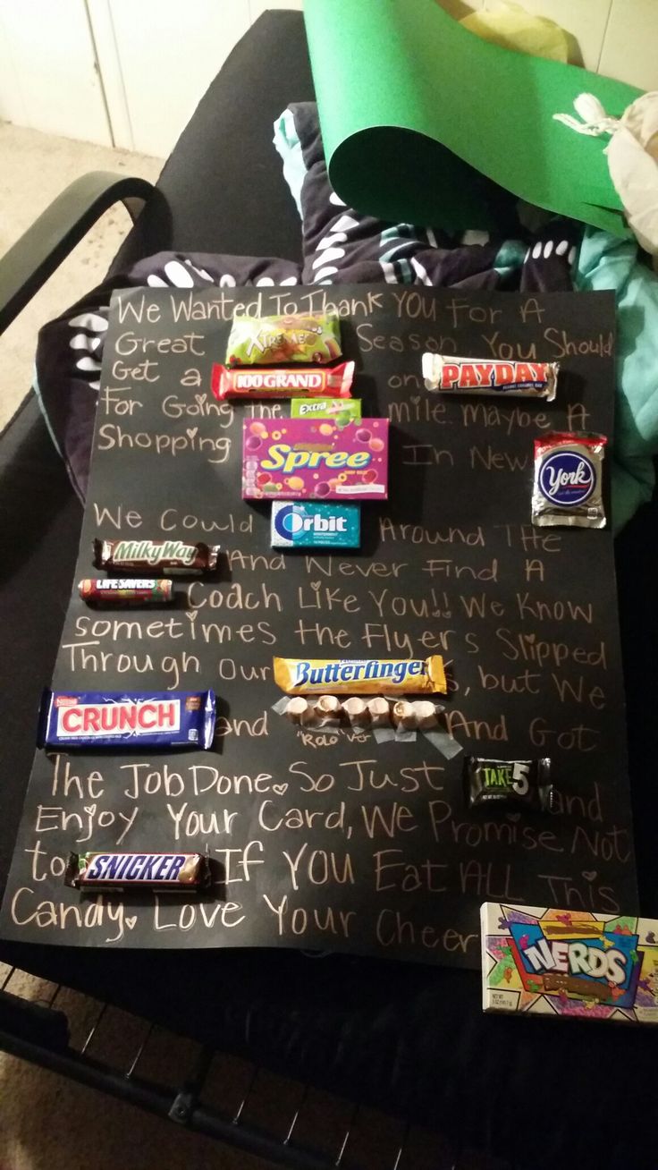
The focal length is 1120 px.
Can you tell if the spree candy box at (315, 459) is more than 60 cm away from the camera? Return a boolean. True
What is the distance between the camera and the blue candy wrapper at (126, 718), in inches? 42.9 in.
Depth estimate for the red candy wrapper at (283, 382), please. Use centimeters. 120.0 cm.
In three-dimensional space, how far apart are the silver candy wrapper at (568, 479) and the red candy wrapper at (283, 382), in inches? 12.6 in.
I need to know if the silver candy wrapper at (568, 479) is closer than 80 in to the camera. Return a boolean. True
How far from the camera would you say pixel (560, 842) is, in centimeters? 105.3 cm.
